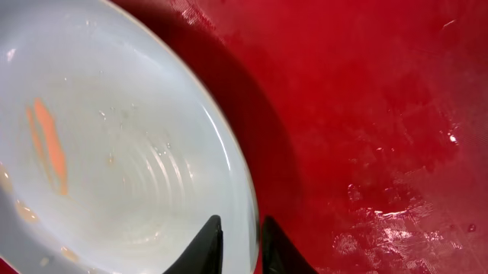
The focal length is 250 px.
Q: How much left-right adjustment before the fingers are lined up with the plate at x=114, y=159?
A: Left: 6.3cm.
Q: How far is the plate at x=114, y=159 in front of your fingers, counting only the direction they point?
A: 3.3cm.
